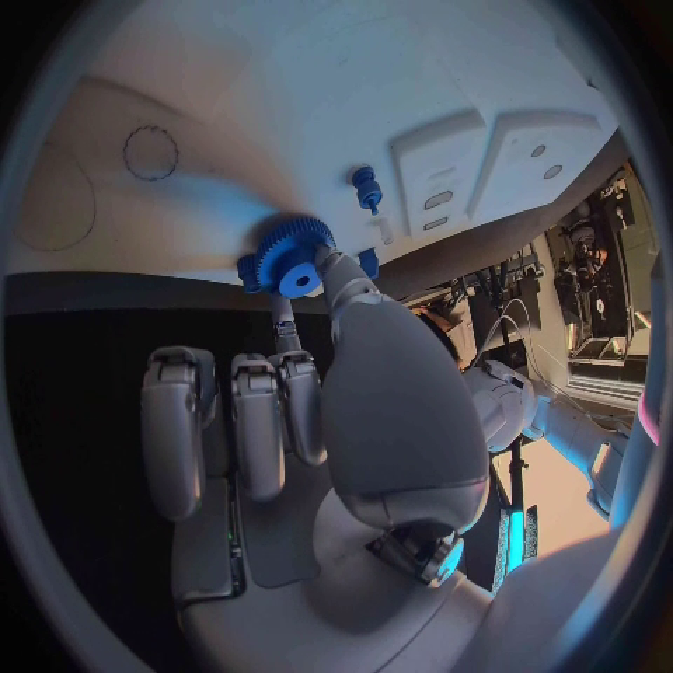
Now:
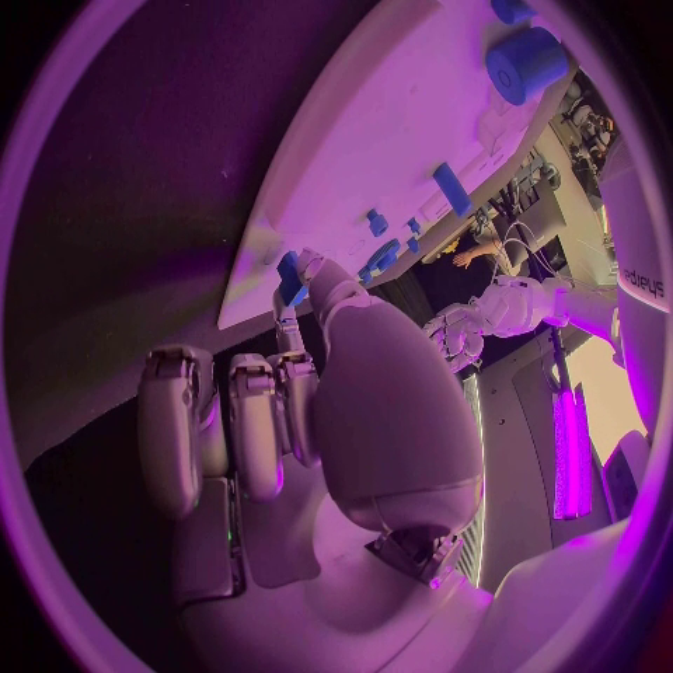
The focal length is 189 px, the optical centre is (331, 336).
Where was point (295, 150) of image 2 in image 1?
out of view
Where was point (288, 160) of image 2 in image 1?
out of view
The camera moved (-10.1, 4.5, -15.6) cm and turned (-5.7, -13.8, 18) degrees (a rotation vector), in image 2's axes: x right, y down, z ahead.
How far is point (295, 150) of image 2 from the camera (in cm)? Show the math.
Match in image 1: out of view, so can't triangulate
Depth ≈ 6.5 cm
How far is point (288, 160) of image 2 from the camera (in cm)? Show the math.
Match in image 1: out of view, so can't triangulate
Depth ≈ 6.8 cm
